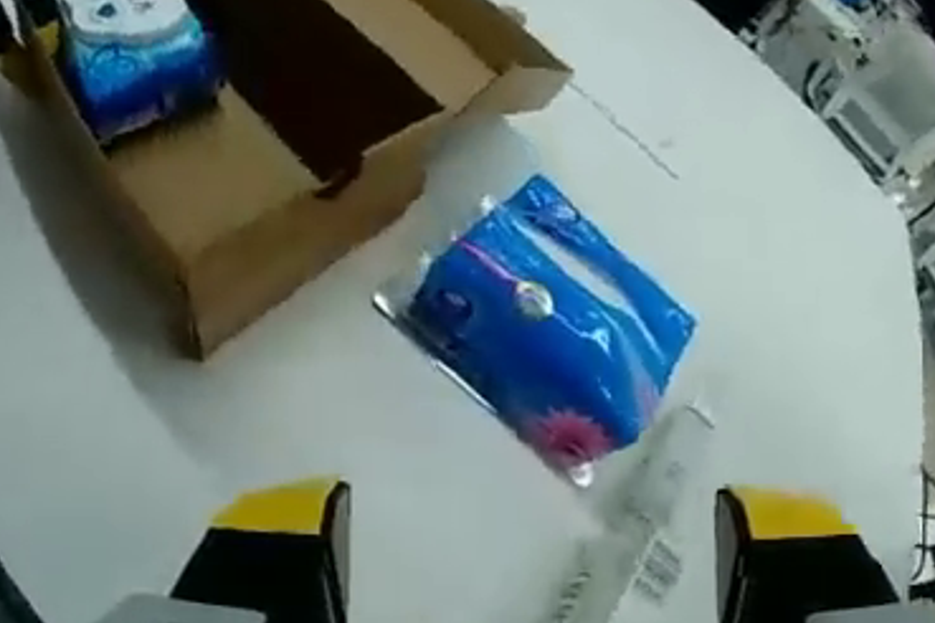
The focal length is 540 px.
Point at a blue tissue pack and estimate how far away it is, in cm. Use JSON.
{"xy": [568, 365], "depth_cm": 24.6}
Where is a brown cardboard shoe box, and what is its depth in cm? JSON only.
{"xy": [356, 39], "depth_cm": 26.1}
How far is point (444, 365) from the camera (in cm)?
27.6
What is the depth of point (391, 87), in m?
0.26
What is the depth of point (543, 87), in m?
0.32
